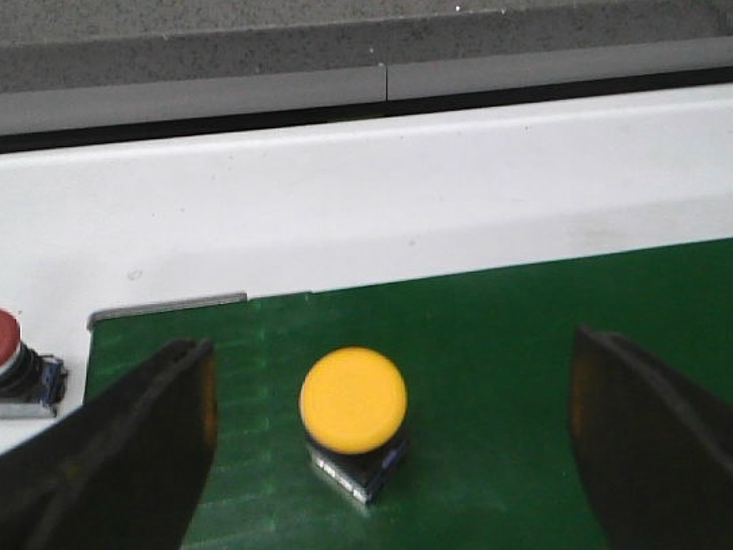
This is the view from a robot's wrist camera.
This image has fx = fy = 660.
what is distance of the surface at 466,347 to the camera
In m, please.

It's about 0.331 m away.

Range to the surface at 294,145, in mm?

About 487 mm.

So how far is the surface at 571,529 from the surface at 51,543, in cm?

I'd say 26.4 cm.

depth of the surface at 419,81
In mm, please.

483 mm or so.

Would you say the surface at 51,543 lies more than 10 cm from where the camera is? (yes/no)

No

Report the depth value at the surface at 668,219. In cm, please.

Approximately 44.8 cm.

